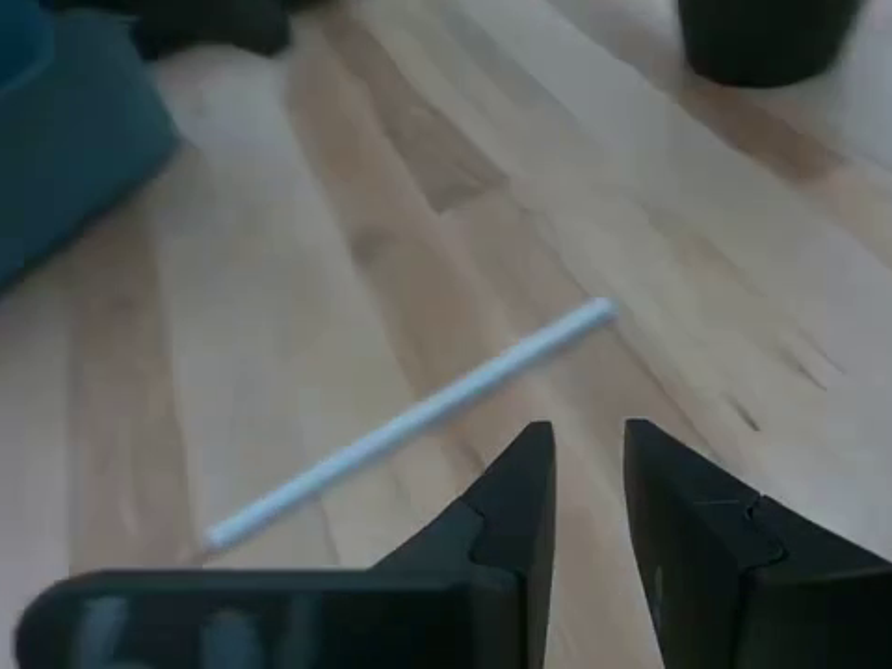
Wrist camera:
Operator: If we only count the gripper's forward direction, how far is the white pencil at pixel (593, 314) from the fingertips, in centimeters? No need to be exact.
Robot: 13
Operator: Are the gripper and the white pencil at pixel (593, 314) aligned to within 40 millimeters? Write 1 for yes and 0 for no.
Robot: 1
